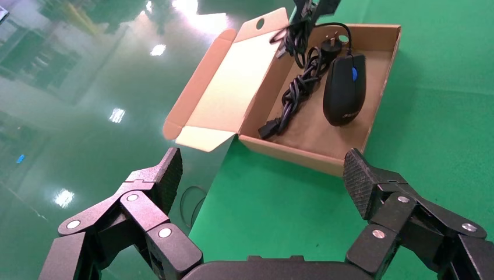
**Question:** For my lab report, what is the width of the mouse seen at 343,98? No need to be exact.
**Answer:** Around 2 in, I'd say.

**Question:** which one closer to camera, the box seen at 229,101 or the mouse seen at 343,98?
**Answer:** The mouse is in front.

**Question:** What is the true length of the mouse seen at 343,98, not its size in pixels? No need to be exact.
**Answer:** I make the mouse seen at 343,98 about 3 in.

